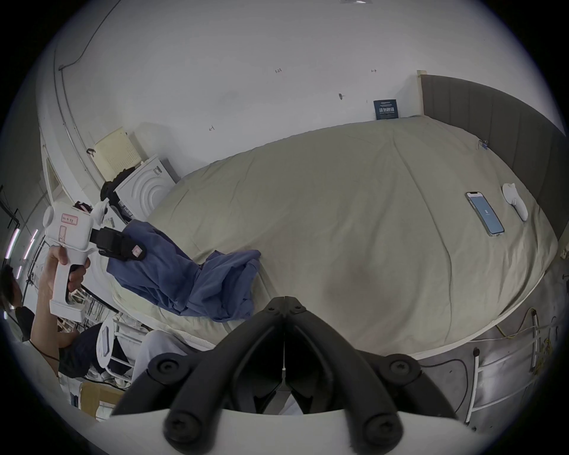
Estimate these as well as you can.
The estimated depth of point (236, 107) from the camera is 97 centimetres.
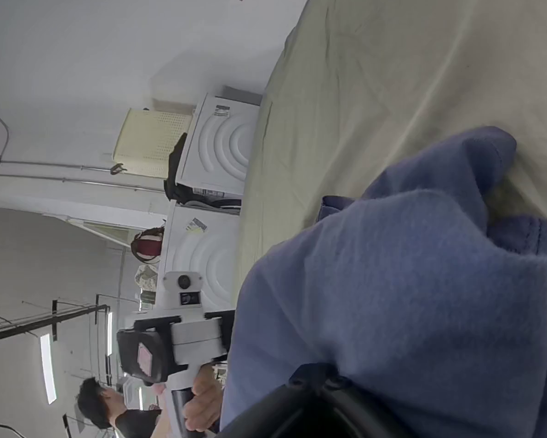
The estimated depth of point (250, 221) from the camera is 73 centimetres.
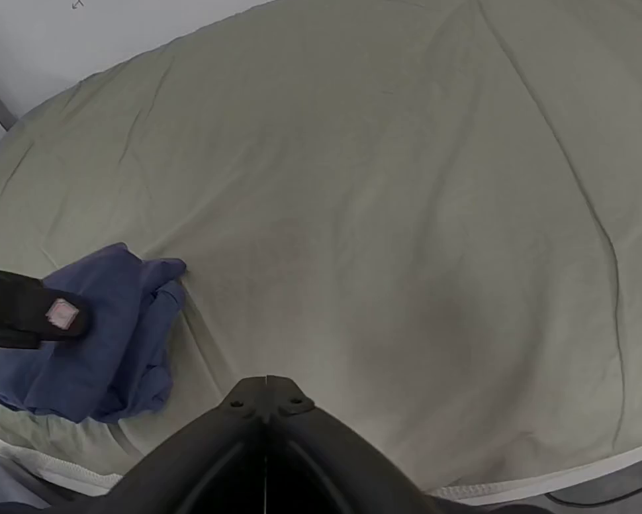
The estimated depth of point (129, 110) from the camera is 67 centimetres.
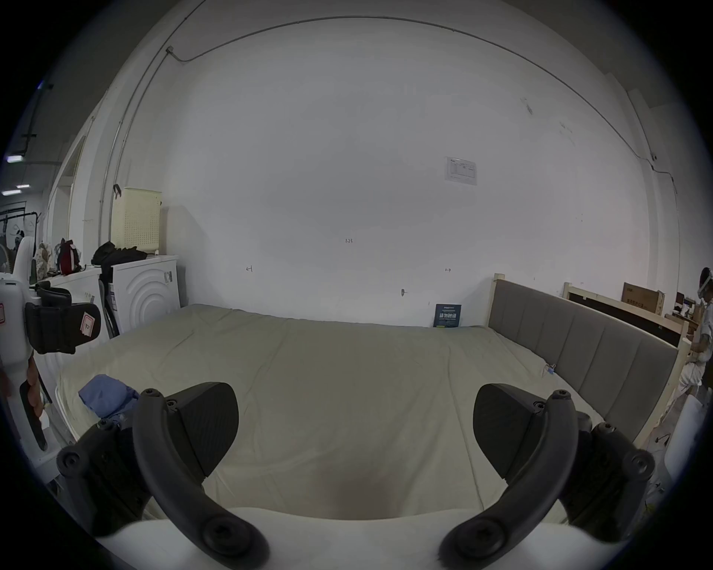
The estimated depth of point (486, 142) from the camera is 103 centimetres.
